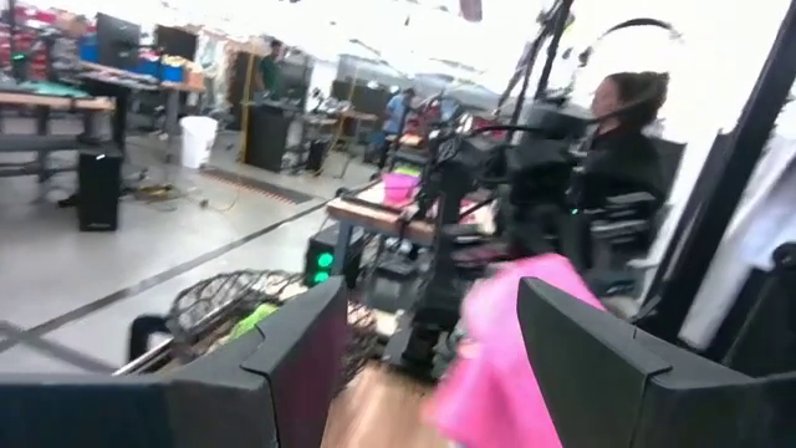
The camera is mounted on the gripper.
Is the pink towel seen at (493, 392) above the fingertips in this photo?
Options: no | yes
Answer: no
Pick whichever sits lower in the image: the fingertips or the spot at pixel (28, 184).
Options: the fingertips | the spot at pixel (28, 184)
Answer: the fingertips
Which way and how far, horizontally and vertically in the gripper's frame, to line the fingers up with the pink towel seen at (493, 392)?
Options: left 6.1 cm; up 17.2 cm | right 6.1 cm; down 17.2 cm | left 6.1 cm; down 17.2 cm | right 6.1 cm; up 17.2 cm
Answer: right 6.1 cm; down 17.2 cm
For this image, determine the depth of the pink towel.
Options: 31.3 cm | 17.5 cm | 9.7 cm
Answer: 31.3 cm
